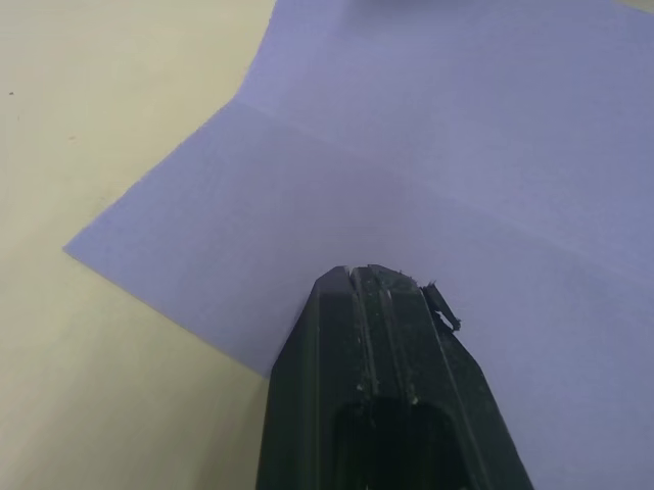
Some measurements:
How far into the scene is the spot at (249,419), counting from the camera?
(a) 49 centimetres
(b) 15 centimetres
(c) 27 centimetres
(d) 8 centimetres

d

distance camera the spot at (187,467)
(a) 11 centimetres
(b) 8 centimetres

b

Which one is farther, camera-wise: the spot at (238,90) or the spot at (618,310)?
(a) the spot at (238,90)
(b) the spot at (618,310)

a

